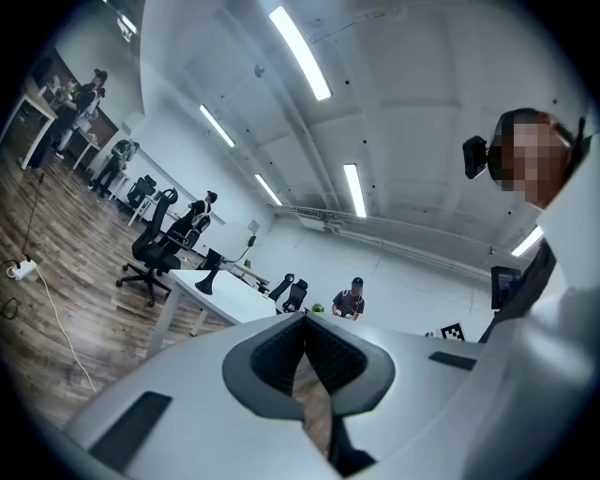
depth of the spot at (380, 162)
93.7 inches
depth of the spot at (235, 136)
117.4 inches
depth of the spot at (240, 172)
169.0 inches
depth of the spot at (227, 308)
23.3 inches
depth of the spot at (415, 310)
95.8 inches
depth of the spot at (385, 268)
125.4 inches
